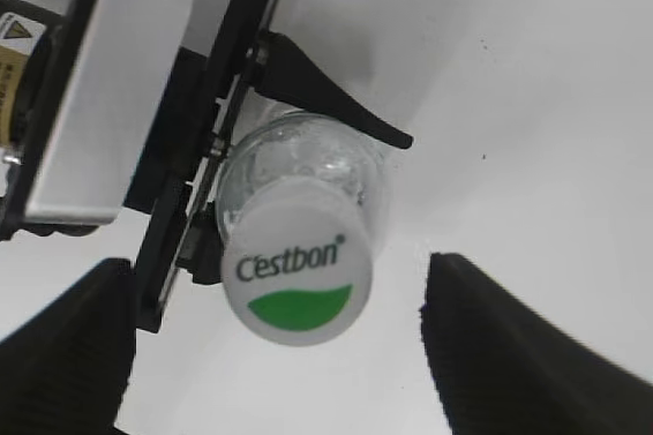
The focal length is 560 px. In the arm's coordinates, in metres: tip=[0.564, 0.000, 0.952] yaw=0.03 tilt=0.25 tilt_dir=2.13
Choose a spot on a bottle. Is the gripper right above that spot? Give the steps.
Bottle: at (300, 205)
Going straight down, the gripper lands at: (281, 298)
Gap right in the image ≈ 0.004 m
Gap up in the image ≈ 0.021 m
Image right, in the arm's axes = (cos(yaw), sin(yaw)) = (cos(0.03), sin(0.03)) = (1.000, 0.030)
Image up, in the arm's axes = (-sin(yaw), cos(yaw)) = (-0.030, 1.000)
Move = gap right × image right + gap up × image up = 0.004 × (1.000, 0.030) + 0.021 × (-0.030, 1.000) = (0.003, 0.021) m
New position = tip + move = (0.564, 0.000) + (0.003, 0.021) = (0.567, 0.021) m
Length of the move = √(0.003² + 0.021²) = 0.021 m
Lined up (within 0.02 m)? 0.021 ≥ 0.02, so no
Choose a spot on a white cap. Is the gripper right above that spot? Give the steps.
White cap: at (298, 264)
Going straight down, the gripper lands at: (281, 298)
Gap right in the image ≈ 0.004 m
Gap up in the image ≈ 0.011 m
Image right, in the arm's axes = (cos(yaw), sin(yaw)) = (cos(0.03), sin(0.03)) = (1.000, 0.030)
Image up, in the arm's axes = (-sin(yaw), cos(yaw)) = (-0.030, 1.000)
Move = gap right × image right + gap up × image up = 0.004 × (1.000, 0.030) + 0.011 × (-0.030, 1.000) = (0.004, 0.011) m
New position = tip + move = (0.564, 0.000) + (0.004, 0.011) = (0.568, 0.011) m
Length of the move = √(0.004² + 0.011²) = 0.012 m
Lined up (within 0.02 m)? 0.012 < 0.02, so yes
